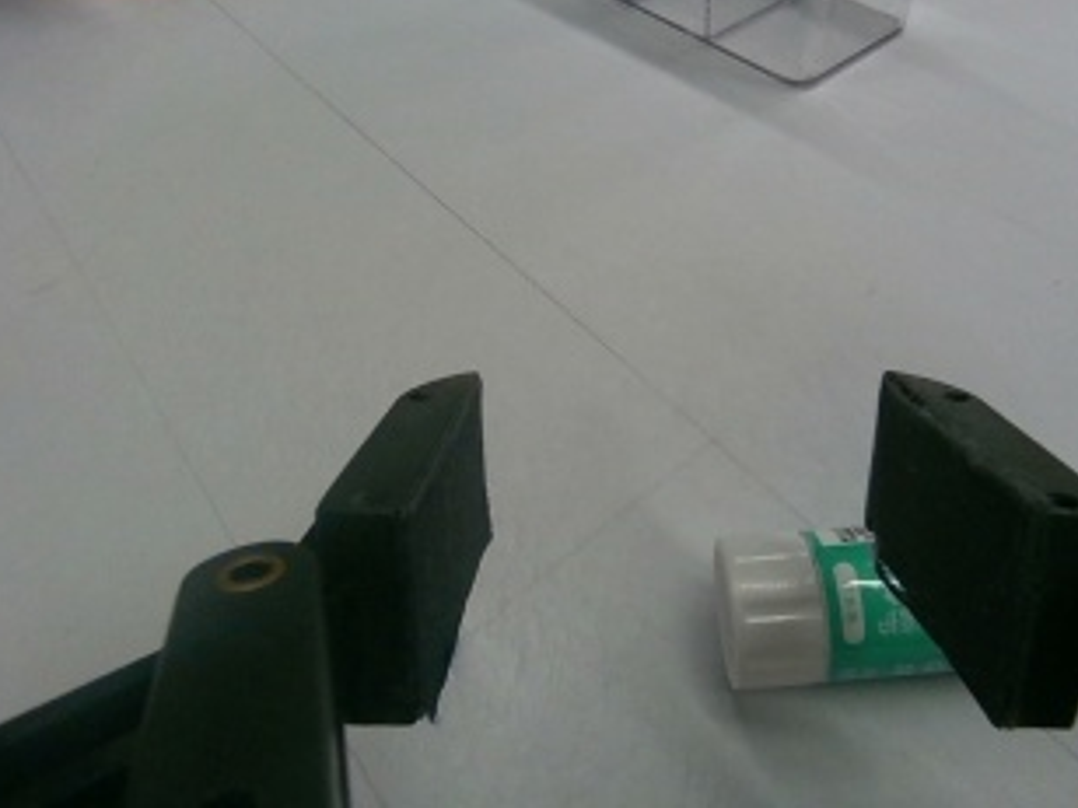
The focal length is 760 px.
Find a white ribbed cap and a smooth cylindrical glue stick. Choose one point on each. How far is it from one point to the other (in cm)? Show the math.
White ribbed cap: at (768, 599), depth ≈ 12.1 cm
Smooth cylindrical glue stick: at (817, 624), depth ≈ 12.0 cm
Difference across the image ≈ 0.8 cm
Depth difference = 12.1 - 12.0 = 0.1 cm
Total distance = √(difference across the image² + depth difference²) = √(0.8² + 0.1²) = 0.8 cm
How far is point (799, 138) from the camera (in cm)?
23.2
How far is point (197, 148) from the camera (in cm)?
24.9
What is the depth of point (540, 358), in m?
0.185
